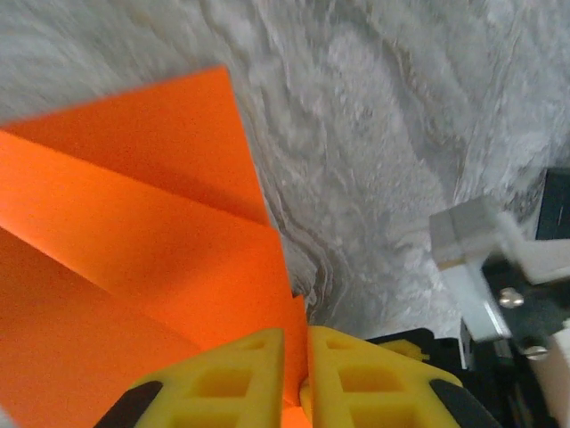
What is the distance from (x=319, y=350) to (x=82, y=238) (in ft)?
0.230

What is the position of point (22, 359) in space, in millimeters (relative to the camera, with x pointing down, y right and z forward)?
(39, -72, 93)

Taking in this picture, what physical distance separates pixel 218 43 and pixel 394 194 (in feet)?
0.437

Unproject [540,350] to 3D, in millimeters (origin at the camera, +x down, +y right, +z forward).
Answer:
(43, 79, 109)

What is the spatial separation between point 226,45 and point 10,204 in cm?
8.1

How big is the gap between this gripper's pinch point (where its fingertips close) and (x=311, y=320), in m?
0.084

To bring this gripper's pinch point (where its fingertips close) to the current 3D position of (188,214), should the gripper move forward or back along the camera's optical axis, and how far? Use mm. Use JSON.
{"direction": "forward", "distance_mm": 23}

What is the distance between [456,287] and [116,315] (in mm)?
110

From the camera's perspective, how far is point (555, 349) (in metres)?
0.110

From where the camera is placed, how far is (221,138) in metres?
0.123

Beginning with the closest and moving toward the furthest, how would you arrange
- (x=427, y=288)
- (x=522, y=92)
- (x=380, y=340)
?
(x=380, y=340), (x=427, y=288), (x=522, y=92)

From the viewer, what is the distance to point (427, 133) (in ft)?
0.725

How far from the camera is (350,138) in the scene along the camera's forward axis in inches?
6.77

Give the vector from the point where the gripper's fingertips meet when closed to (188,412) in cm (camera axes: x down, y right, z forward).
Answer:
(-0.2, -1.8, -3.5)

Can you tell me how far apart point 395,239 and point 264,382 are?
16.9 centimetres

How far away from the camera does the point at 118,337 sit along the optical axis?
0.354 ft

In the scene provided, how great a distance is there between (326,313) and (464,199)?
0.166 meters

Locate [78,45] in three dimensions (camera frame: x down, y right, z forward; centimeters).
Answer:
(-4.5, -5.6, 9.2)

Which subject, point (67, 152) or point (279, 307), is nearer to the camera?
point (67, 152)

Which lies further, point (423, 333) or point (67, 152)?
point (423, 333)

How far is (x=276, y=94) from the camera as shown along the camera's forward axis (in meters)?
0.138

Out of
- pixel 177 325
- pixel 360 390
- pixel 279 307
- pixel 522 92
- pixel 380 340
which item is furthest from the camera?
pixel 522 92

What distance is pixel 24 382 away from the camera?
94 mm

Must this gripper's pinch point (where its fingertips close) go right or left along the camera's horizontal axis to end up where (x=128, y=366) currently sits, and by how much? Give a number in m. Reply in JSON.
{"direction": "left", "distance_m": 0.053}

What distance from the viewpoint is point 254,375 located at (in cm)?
6.6

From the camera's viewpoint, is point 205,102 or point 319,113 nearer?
point 205,102

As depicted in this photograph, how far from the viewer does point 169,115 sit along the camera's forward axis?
0.358ft
